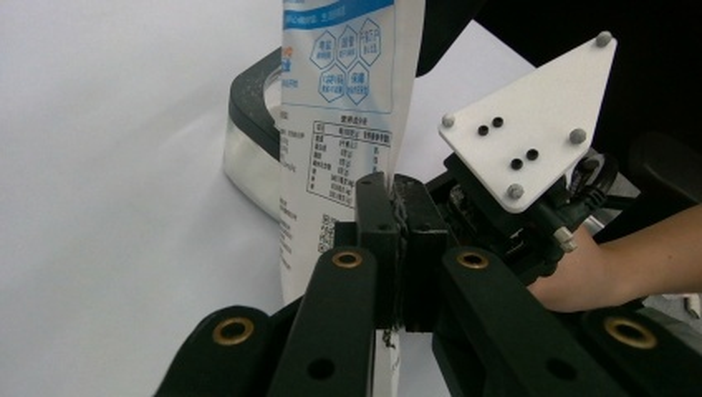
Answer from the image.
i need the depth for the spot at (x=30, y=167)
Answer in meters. Somewhere near 0.204 meters.
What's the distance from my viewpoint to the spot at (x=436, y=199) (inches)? It's 8.1 inches away.
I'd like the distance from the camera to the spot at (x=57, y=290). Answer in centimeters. It's 18.5 centimeters away.
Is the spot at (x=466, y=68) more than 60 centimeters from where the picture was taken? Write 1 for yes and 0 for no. 0
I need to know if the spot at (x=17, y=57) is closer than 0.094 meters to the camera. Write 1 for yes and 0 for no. 0
